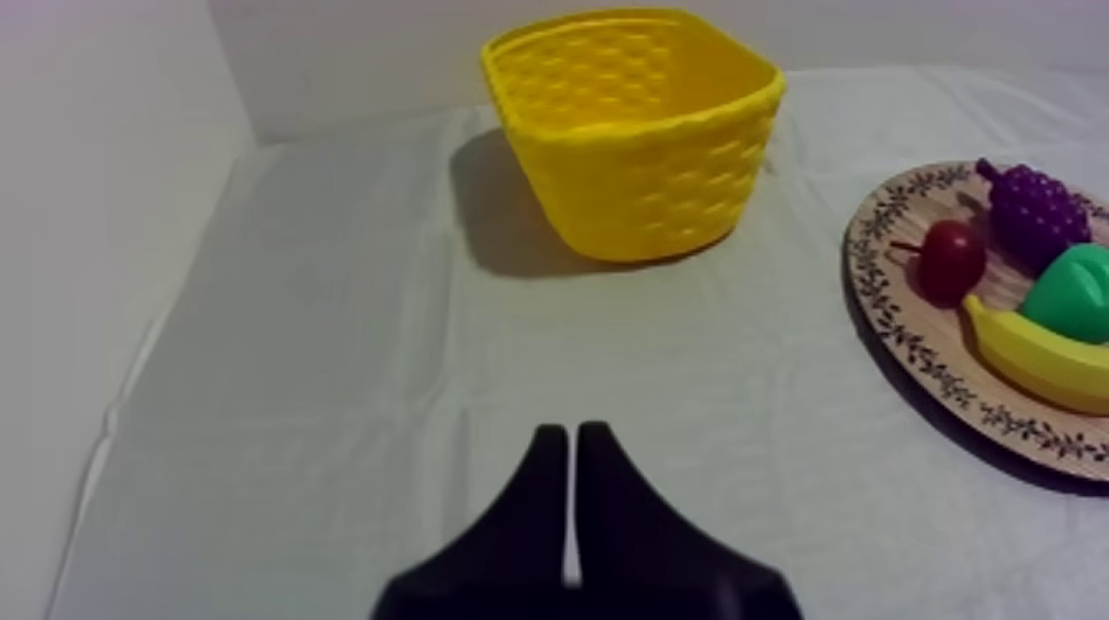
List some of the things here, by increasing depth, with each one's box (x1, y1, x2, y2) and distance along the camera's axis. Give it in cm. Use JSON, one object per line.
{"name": "yellow toy banana", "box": [962, 295, 1109, 416], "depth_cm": 27.5}
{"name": "green toy fruit", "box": [1020, 244, 1109, 345], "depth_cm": 29.7}
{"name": "round patterned plate", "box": [845, 162, 1109, 481], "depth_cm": 33.8}
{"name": "yellow plastic basket", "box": [482, 8, 786, 262], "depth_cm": 35.1}
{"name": "red toy cherry", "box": [891, 219, 987, 307], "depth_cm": 35.2}
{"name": "purple toy grape bunch", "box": [975, 158, 1091, 275], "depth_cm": 36.0}

